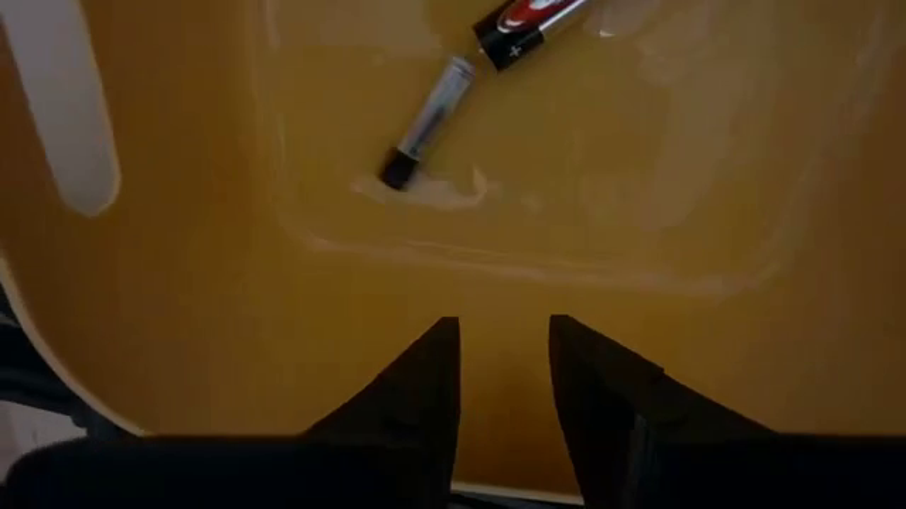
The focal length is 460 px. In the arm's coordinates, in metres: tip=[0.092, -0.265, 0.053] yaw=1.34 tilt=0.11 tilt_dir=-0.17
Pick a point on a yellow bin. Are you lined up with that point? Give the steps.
Yellow bin: at (184, 352)
Going straight down, the gripper lands at: (485, 247)
Error right in the image ≈ -0.075 m
Error up in the image ≈ -0.002 m
Image right, in the arm's axes = (cos(yaw), sin(yaw)) = (cos(1.34), sin(1.34)) = (0.229, 0.973)
Image up, in the arm's axes = (-sin(yaw), cos(yaw)) = (-0.973, 0.229)
Move = error right × image right + error up × image up = -0.075 × (0.229, 0.973) + (-0.002) × (-0.973, 0.229) = (-0.015, -0.073) m
Goal = tip + move = (0.092, -0.265) + (-0.015, -0.073) = (0.077, -0.338) m
Length of the move = √((-0.015)² + (-0.073)²) = 0.075 m
Lined up (within 0.02 m)? 0.075 ≥ 0.02, so no
